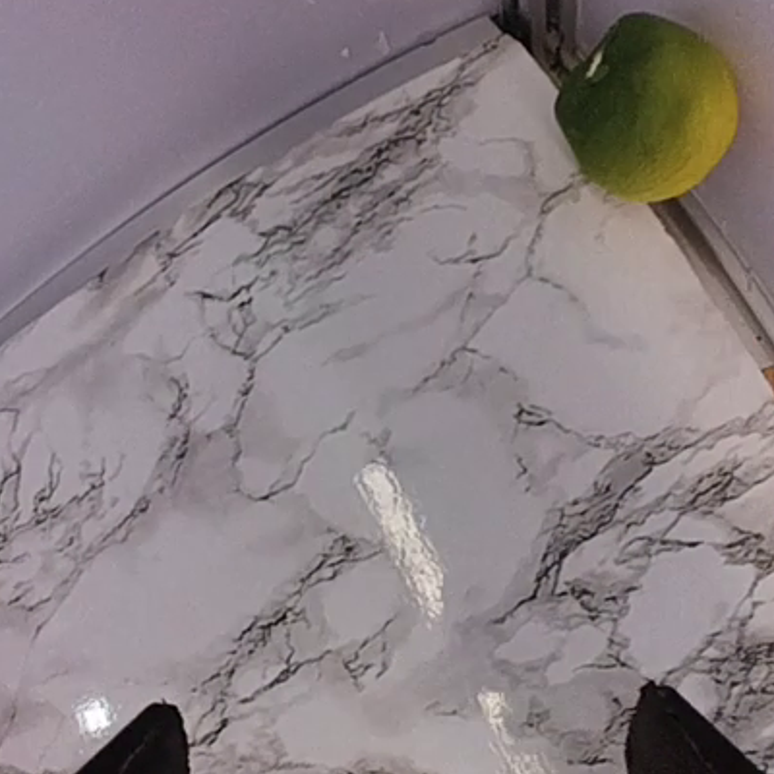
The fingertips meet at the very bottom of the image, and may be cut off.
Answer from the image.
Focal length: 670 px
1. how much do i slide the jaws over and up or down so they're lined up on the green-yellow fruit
8.8 cm right and 8.8 cm up
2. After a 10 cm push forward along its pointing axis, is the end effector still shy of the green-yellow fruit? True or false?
true
